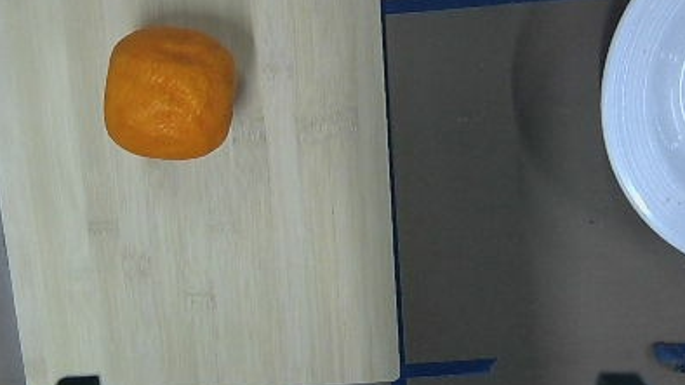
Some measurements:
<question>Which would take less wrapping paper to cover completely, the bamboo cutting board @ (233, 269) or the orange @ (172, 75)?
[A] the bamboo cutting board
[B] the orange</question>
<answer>B</answer>
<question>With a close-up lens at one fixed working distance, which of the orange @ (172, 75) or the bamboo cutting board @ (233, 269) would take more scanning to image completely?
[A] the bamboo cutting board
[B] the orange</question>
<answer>A</answer>
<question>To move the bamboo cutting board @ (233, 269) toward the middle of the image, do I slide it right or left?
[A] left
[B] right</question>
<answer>B</answer>
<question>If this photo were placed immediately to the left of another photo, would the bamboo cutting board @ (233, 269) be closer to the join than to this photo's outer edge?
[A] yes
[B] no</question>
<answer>B</answer>
